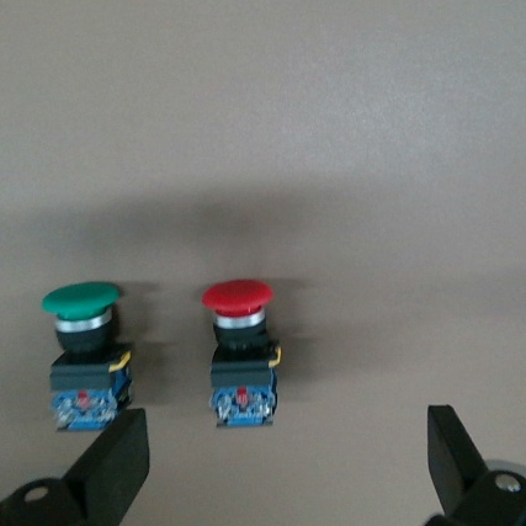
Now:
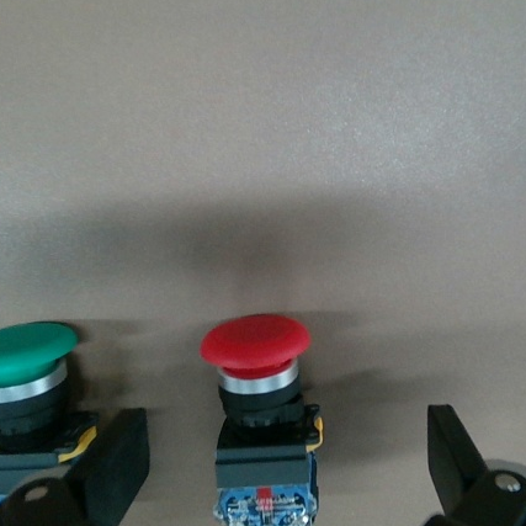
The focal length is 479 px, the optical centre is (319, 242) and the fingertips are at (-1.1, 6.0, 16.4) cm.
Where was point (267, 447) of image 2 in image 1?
[244, 362]
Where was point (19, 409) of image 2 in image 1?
[83, 336]
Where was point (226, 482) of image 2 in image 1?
[217, 384]
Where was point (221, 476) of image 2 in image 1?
[214, 380]
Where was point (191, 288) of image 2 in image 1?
[195, 260]
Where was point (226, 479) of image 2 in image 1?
[217, 382]
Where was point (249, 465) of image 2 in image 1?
[232, 373]
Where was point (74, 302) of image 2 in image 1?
[114, 269]
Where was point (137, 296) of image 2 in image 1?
[158, 265]
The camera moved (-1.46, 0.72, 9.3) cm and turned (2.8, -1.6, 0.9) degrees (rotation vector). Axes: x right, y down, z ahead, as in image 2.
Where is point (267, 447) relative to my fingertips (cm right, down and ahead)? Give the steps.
Same point in image 1: (244, 362)
Lens distortion: small
Corrected for the turn = (244, 362) rotated by (-2.8, 1.6, -0.9) degrees = (259, 388)
Shift in y = 388 − 447 = -59 px
Pixels from centre = 388 − 242 = 146 px
Depth = (focal length × move down − pixels from centre × move ahead) / shift = (479 × 0.72 − 146 × 9.3) / (-59) = (344.88 − 1357.8) / (-59) = -1012.92 / (-59) = 17.2 cm
Right of the camera = (x − centre x) × depth / focal length = (267 − 319) × 17.2 / 479 = -1.9 cm
Down from the camera = (y − centre y) × depth / focal length = (447 − 242) × 17.2 / 479 = 7.4 cm
Offset = (right, down, depth) − fingertips = (-1.9, 7.4, 17.2) − (-1.1, 6.0, 16.4) = (-0.8, 1.4, 0.8) cm
Would the fingertips close on that exact spot? maybe
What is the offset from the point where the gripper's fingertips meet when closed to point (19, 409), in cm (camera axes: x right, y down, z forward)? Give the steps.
Same point in image 1: (83, 336)
Lens distortion: small
Corrected for the turn = (83, 336) rotated by (-2.8, 1.6, -0.9) degrees = (99, 363)
Shift in x = 99 − 19 = 80 px
Pixels from centre = 99 − 319 = -220 px
Depth = (focal length × move right − pixels from centre × move ahead) / shift = (479 × (-1.46) − (-220) × 9.3) / 80 = (-699.34 − (-2046)) / 80 = 1346.66 / 80 = 16.8 cm
Right of the camera ≈ -10.6 cm
Down from the camera ≈ 6.0 cm
Offset = (right, down, depth) − fingertips = (-10.6, 6.0, 16.8) − (-1.1, 6.0, 16.4) = (-9.5, 0.0, 0.4) cm
Would the fingertips close on that exact spot? no
